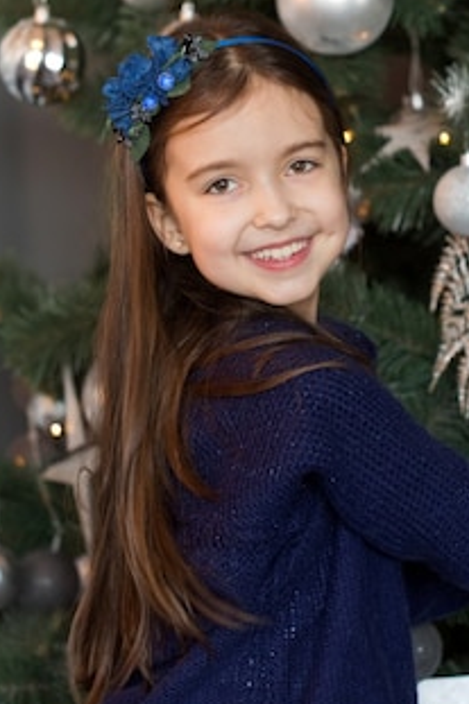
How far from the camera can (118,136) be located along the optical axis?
1.37m

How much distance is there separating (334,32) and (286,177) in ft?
0.99

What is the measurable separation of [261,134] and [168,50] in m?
0.10

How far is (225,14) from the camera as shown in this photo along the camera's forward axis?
55.7 inches

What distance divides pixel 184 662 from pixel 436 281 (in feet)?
1.59

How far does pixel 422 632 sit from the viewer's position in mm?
1581

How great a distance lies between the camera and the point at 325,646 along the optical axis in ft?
4.07

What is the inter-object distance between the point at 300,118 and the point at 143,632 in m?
0.40

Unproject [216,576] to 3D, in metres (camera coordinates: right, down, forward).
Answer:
(-0.01, 0.16, 1.25)

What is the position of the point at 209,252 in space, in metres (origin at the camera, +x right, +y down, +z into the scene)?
(-0.02, -0.07, 1.31)

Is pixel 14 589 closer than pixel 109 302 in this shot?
No

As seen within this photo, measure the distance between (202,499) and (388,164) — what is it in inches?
18.6

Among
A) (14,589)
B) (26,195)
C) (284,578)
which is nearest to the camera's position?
(284,578)

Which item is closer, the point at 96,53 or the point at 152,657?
the point at 152,657

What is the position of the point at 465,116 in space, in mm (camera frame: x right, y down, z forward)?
(209, -213, 1560)

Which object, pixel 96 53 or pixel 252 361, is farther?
pixel 96 53

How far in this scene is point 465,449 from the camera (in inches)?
63.4

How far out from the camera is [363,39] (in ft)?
5.18

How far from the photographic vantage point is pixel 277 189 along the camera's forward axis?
1.29 m

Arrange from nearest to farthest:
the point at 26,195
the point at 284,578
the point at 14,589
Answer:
the point at 284,578, the point at 14,589, the point at 26,195

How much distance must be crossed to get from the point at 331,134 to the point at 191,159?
12 centimetres

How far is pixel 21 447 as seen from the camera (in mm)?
2103

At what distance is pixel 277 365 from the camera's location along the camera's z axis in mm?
1247
